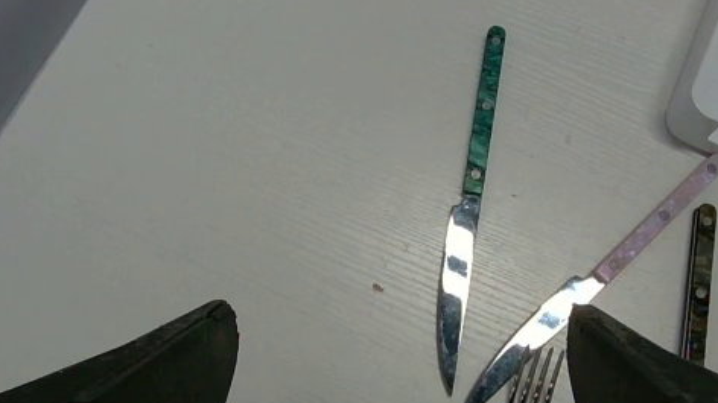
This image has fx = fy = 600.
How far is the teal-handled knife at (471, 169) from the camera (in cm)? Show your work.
True size ≈ 22.4 cm
Opposite edges: (441, 376), (492, 27)
Size in pixels = sqrt((492 - 441)^2 + (376 - 27)^2) = 353 px
Depth = focal length * true size / size in pixels = 600 * 22.4 / 353 = 38.1 cm
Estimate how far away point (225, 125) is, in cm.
37.2
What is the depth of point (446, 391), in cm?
34.4
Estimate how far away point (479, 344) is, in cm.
35.1
